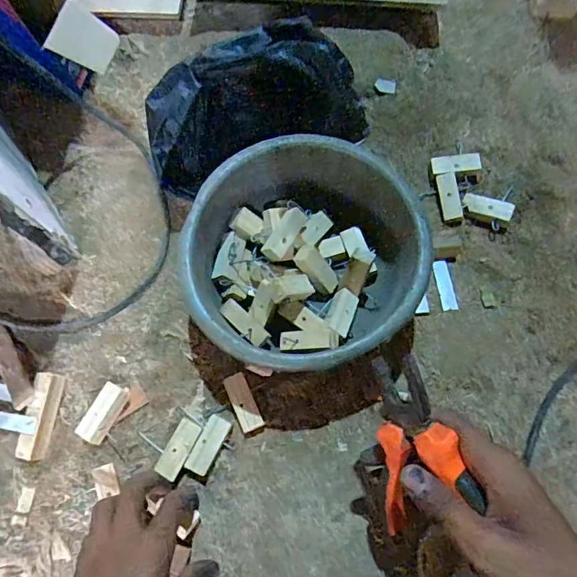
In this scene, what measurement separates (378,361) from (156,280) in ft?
0.78

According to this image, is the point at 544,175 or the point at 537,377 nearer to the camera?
the point at 537,377

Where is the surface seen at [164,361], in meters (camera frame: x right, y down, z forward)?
(-0.121, 0.072, 0.455)

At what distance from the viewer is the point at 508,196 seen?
51.2 cm

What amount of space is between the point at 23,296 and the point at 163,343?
15.6cm

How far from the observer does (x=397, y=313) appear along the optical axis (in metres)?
0.38

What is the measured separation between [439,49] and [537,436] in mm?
432

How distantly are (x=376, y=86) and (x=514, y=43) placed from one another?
0.17 m

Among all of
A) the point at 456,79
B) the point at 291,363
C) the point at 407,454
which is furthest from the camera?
the point at 456,79

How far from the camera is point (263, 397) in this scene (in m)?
0.45

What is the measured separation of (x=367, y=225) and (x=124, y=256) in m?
0.25

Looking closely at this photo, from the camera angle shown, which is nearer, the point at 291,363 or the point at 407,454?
the point at 407,454

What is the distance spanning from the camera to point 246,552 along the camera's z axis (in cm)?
39.7

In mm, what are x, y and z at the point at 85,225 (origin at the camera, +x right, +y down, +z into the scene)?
(-218, -68, 500)

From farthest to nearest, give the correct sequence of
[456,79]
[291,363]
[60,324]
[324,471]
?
[456,79] > [60,324] > [324,471] > [291,363]

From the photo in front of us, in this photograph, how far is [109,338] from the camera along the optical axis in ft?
1.50

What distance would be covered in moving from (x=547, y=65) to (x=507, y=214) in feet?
0.61

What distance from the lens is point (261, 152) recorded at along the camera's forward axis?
424 millimetres

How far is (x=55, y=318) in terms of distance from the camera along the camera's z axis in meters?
0.47

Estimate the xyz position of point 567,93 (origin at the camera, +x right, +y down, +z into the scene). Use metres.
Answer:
(0.312, -0.218, 0.519)

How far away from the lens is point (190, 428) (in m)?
0.42

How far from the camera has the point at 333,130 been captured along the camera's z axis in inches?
17.63

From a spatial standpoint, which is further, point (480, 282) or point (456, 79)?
point (456, 79)
